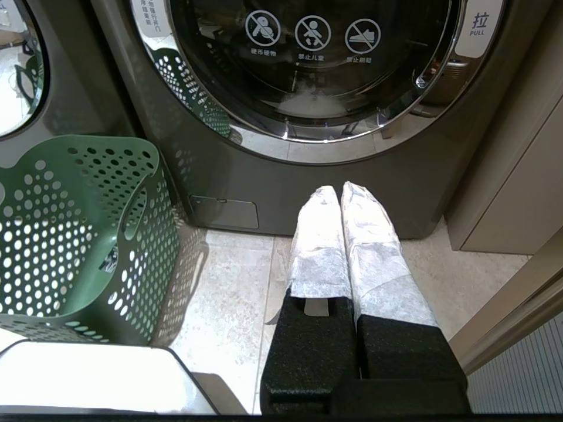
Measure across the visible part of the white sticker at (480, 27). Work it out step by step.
Actual size: about 4.8 cm
Endpoints: (463, 22), (494, 31)
Apparent size = sqrt((494 - 463)^2 + (31 - 22)^2) = 32 px
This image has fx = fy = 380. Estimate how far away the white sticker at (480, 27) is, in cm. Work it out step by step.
Depth = focal length * actual size / apparent size = 380 * 4.8 / 32 = 57.0 cm
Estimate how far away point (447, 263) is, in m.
0.974
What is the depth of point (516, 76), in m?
0.648
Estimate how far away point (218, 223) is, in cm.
96.9
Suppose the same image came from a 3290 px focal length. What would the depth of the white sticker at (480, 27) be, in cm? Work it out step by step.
Depth = focal length * actual size / apparent size = 3290 * 4.8 / 32 = 493.5 cm
